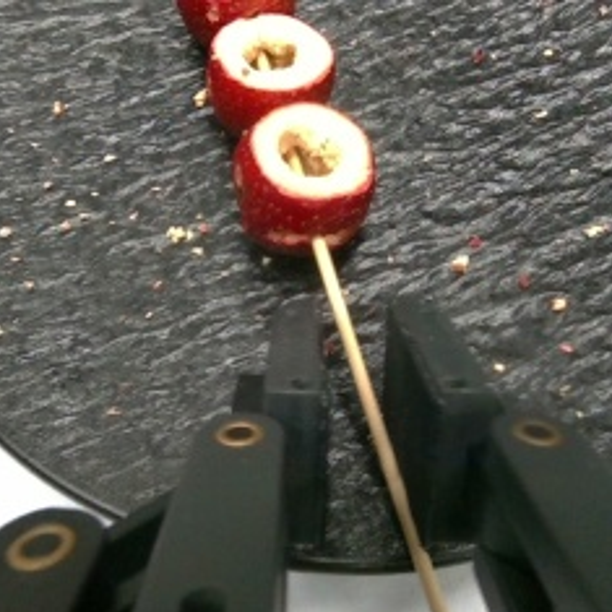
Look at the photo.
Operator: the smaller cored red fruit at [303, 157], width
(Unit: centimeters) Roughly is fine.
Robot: 3 centimetres
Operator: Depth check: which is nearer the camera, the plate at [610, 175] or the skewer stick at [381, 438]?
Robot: the skewer stick
